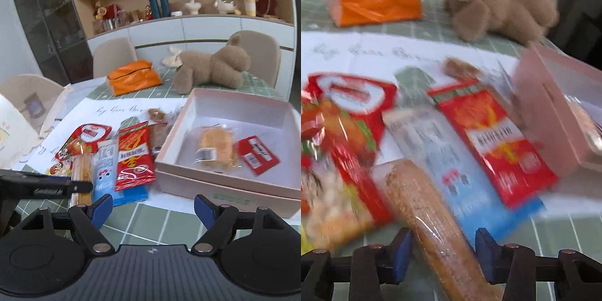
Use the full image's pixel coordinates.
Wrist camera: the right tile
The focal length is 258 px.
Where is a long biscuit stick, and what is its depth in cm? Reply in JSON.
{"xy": [430, 225], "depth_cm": 14.9}
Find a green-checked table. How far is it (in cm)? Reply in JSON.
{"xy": [586, 236], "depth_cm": 22.4}
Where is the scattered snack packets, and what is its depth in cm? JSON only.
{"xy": [495, 142], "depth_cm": 22.4}
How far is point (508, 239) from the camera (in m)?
0.204
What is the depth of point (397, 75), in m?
0.293
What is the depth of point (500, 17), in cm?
39.7
